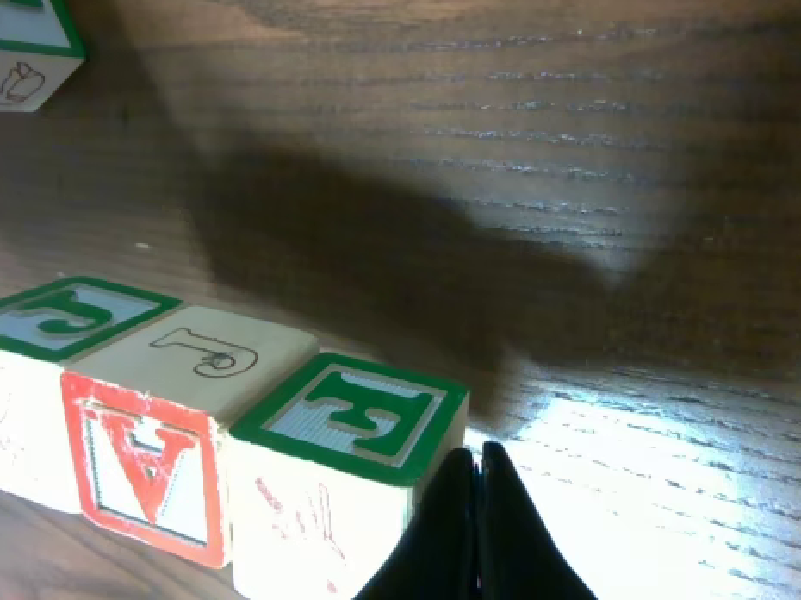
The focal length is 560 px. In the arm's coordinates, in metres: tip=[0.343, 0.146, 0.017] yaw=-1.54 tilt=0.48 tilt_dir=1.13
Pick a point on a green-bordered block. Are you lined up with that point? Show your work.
Green-bordered block: at (4, 347)
Going straight down, the gripper lands at: (512, 427)
Gap right in the image ≈ -0.073 m
Gap up in the image ≈ 0.024 m
Image right, in the arm's axes = (cos(yaw), sin(yaw)) = (cos(-1.54), sin(-1.54)) = (0.031, -1.000)
Image up, in the arm's axes = (-sin(yaw), cos(yaw)) = (1.000, 0.031)
Move = gap right × image right + gap up × image up = -0.073 × (0.031, -1.000) + 0.024 × (1.000, 0.031) = (0.022, 0.074) m
Target = tip + move = (0.343, 0.146) + (0.022, 0.074) = (0.365, 0.220) m
Length of the move = √(0.022² + 0.074²) = 0.077 m
Lined up (within 0.02 m)? 0.077 ≥ 0.02, so no
